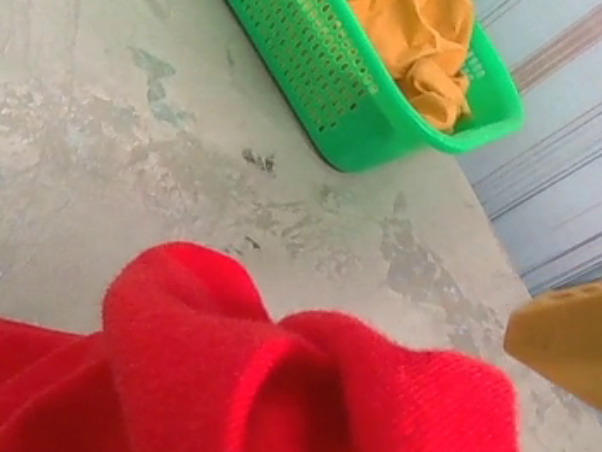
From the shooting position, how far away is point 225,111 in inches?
18.78

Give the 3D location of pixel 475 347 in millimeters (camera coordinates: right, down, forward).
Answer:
(147, 103, 554)

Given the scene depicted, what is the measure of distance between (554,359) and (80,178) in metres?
0.250

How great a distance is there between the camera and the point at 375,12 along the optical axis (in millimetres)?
593

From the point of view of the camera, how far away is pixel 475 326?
0.573 meters

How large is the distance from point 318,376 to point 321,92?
447 millimetres

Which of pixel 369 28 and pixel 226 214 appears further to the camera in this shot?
pixel 369 28

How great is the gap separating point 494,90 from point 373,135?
21.4cm

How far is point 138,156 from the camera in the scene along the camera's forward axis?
1.305 feet

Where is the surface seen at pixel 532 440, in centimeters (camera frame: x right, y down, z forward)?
(19.5, 18.1, 54.5)

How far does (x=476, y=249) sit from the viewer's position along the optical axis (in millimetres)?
651

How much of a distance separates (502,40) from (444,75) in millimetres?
235

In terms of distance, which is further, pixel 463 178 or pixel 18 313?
pixel 463 178

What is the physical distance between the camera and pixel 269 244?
440mm

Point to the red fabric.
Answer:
(323, 442)

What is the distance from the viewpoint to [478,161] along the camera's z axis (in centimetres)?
78.4

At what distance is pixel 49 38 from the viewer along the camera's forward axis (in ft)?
1.297

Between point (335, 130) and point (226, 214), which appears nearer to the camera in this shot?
point (226, 214)
